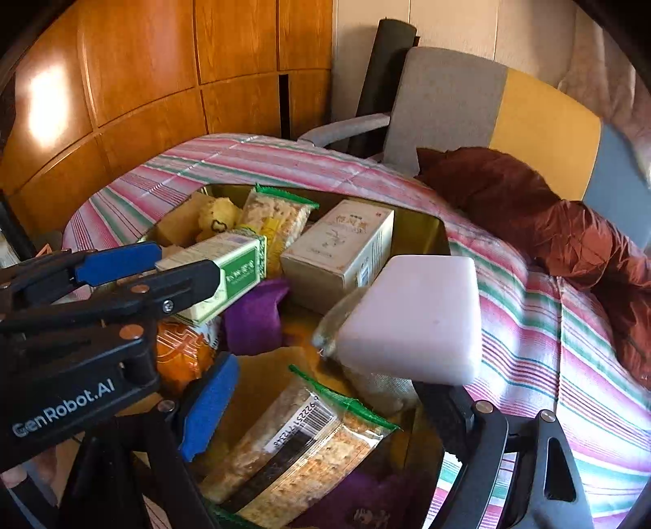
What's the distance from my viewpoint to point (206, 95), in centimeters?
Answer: 62.6
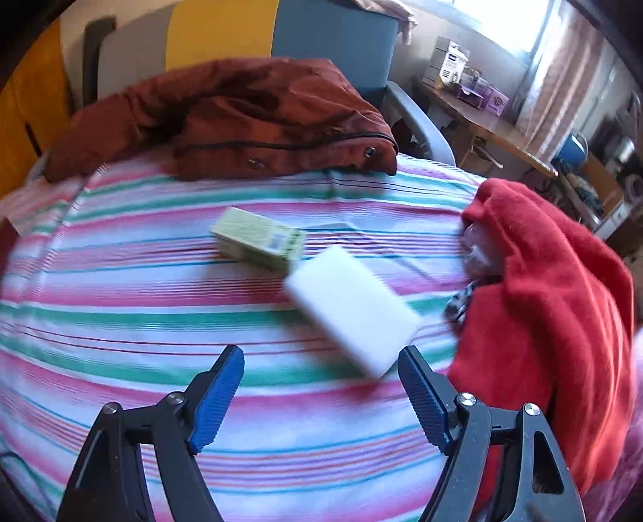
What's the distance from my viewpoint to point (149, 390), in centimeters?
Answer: 13.4
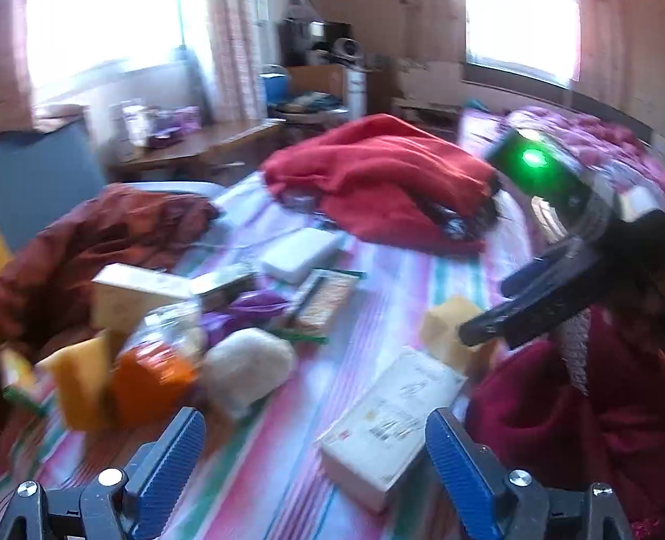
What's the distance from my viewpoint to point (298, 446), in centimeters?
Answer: 20.6
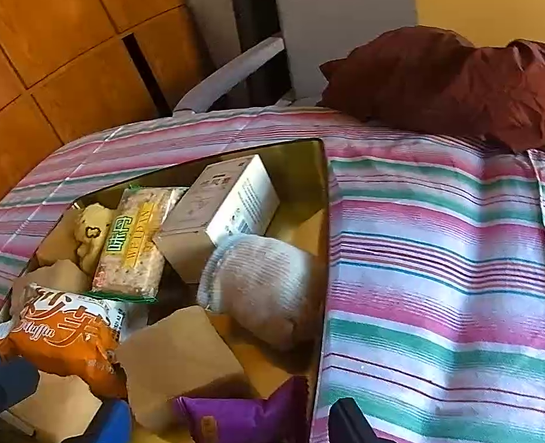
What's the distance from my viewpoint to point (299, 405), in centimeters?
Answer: 14.3
